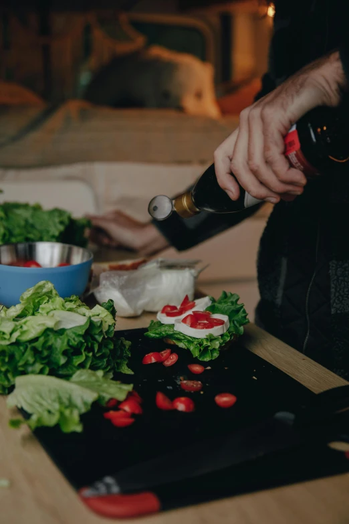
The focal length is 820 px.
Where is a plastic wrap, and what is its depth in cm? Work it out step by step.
Location: (148, 286)
Edge pixels: (95, 296), (201, 270)
Apparent size = √((201 − 95)² + (296 − 270)²) = 109 px
Physical size ≈ 16.3 cm
Distance = focal length × physical size ÷ apparent size = 820 × 16.3 ÷ 109 = 122.6 cm
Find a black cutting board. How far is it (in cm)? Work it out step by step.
Location: (192, 425)
Edge pixels: (37, 433), (342, 455)
Apparent size = √((342 − 37)² + (455 − 433)²) = 306 px
Physical size ≈ 31.3 cm
Distance = focal length × physical size ÷ apparent size = 820 × 31.3 ÷ 306 = 83.9 cm
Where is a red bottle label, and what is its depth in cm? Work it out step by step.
Location: (297, 154)
Edge pixels: (287, 133), (309, 177)
Apparent size = √((309 − 287)² + (177 − 133)²) = 49 px
Physical size ≈ 5.5 cm
Distance = focal length × physical size ÷ apparent size = 820 × 5.5 ÷ 49 = 92.0 cm
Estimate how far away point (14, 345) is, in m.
0.91
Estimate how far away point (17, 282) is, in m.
1.14
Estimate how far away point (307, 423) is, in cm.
83.6
